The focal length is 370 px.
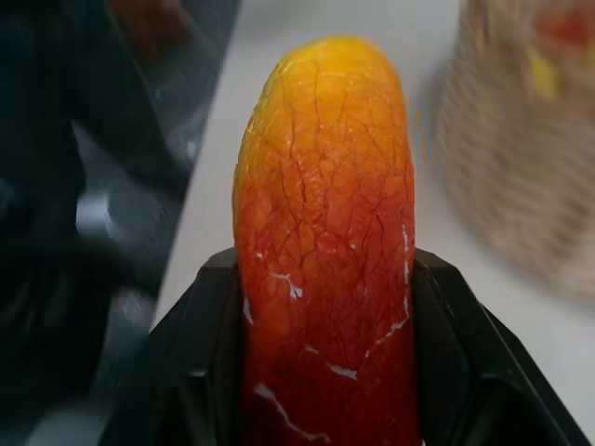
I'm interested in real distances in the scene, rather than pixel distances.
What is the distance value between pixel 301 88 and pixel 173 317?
0.173ft

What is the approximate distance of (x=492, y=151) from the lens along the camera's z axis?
0.568 feet

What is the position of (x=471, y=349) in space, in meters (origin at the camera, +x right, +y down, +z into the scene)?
(0.028, 0.020, 0.058)

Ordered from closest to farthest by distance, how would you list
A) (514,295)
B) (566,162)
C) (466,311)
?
(466,311), (566,162), (514,295)

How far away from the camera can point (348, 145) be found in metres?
0.07

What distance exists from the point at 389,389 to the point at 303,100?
58mm

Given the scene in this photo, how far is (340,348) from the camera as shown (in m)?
0.06

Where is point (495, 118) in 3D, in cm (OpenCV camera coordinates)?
(9.0, -4.6, 16.1)

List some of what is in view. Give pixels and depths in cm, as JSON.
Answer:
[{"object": "mango", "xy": [326, 251], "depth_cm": 6.6}]

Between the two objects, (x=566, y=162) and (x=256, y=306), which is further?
(x=566, y=162)

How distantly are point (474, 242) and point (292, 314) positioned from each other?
177mm

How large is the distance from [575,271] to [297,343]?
0.527 ft

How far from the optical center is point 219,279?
0.07m

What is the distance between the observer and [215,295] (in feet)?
0.22

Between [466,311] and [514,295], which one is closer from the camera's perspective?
[466,311]

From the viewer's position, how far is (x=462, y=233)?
0.695 ft

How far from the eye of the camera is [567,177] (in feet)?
0.46

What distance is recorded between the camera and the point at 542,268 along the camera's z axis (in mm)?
177
